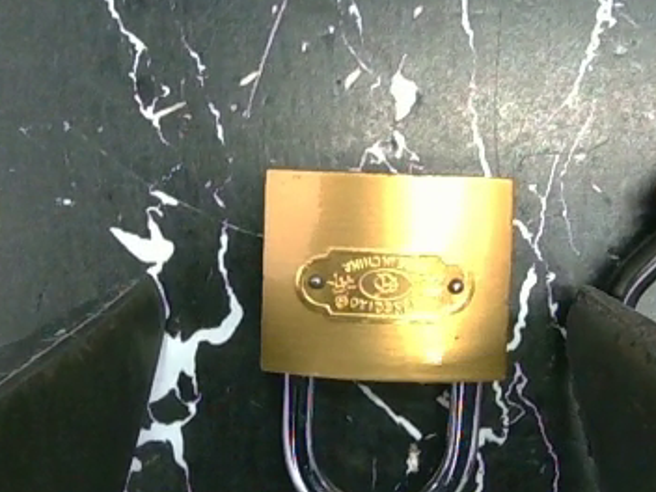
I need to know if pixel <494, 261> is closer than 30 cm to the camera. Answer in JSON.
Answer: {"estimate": true}
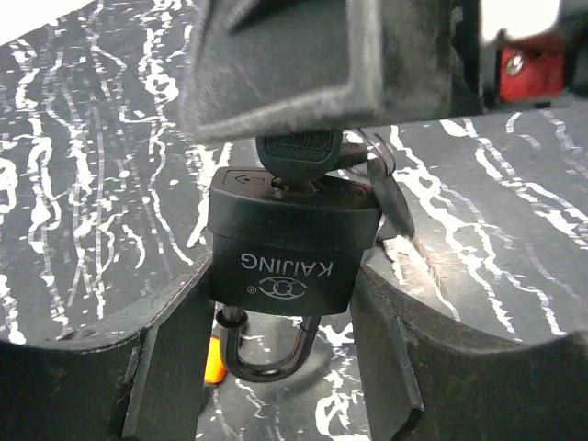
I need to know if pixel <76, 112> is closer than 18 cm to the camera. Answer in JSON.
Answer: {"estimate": false}
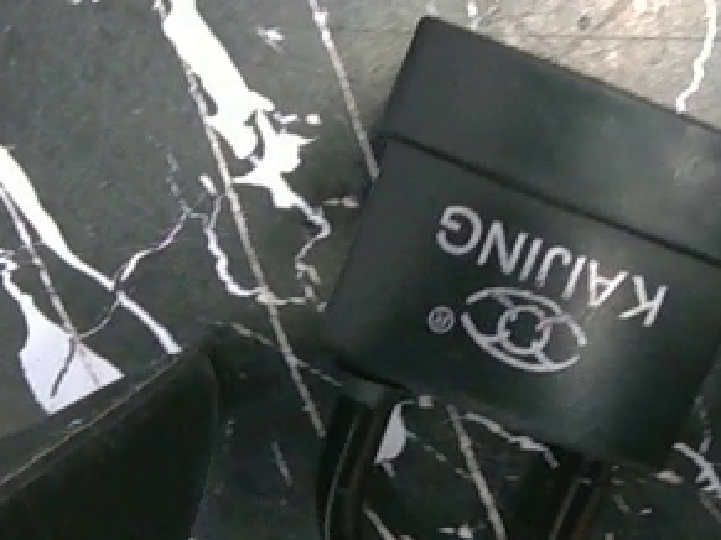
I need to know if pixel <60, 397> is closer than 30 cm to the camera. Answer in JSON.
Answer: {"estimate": true}
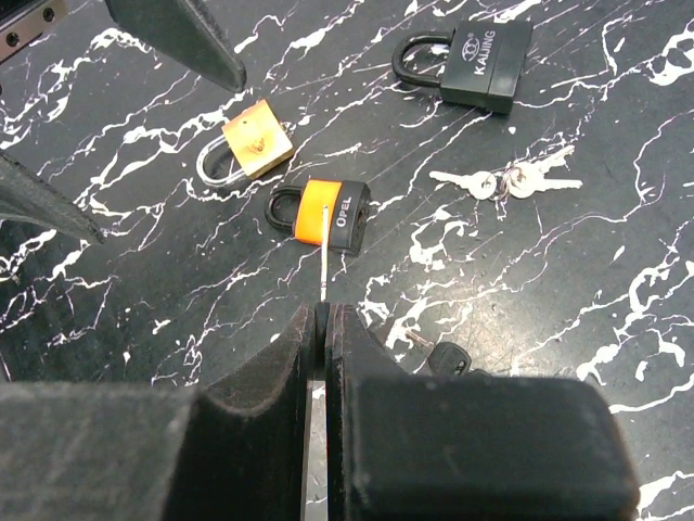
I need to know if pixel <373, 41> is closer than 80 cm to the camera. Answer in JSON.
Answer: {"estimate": true}
